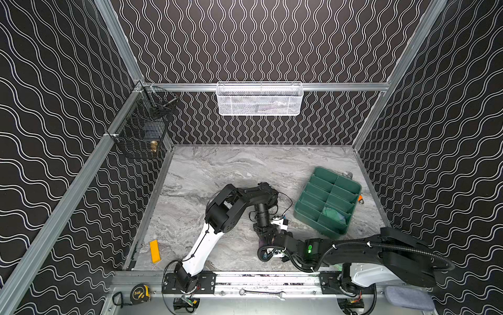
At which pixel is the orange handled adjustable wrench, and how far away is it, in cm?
(360, 200), 97.9 cm
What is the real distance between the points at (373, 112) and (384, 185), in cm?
39.5
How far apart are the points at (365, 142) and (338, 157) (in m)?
0.190
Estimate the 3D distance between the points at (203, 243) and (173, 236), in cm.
34.3
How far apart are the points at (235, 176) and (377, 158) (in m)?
0.784
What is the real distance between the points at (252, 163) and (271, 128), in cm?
24.1
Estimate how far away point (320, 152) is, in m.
1.199
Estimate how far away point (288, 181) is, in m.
1.069
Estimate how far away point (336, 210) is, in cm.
88.8
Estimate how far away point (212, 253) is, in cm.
83.6
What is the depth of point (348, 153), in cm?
119.5
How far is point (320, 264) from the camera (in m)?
0.581
